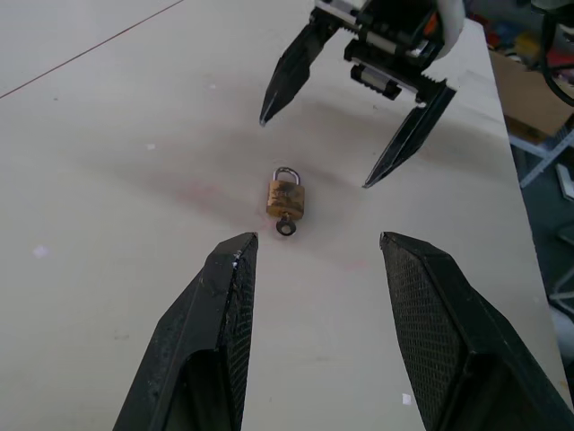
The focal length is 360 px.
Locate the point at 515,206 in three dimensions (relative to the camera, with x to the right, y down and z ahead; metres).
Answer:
(0.192, -0.010, 0.294)

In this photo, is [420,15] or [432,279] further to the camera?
[420,15]

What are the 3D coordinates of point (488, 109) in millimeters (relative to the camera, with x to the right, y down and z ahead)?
(235, -127, 408)

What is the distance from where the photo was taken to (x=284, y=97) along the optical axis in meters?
0.22

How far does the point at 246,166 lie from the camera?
0.776 ft

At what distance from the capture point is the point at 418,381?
7.7 cm

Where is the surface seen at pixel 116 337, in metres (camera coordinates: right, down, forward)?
(-0.072, 0.051, 0.149)

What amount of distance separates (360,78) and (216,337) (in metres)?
0.21

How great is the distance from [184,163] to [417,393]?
0.19m

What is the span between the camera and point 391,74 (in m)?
0.22

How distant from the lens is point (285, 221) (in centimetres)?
21.2

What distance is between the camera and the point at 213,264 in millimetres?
76

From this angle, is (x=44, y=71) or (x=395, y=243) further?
(x=44, y=71)

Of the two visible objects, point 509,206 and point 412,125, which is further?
point 509,206

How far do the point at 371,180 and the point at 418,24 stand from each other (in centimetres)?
8.6

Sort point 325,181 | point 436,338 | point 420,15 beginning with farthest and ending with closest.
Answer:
point 325,181, point 420,15, point 436,338

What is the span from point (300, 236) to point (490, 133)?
0.28m

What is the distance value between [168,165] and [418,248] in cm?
17.7

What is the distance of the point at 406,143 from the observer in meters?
0.20

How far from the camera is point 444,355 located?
0.07 meters

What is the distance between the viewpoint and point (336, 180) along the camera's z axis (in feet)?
0.82

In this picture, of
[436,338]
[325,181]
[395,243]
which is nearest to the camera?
[436,338]

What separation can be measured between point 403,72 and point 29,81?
0.25 m
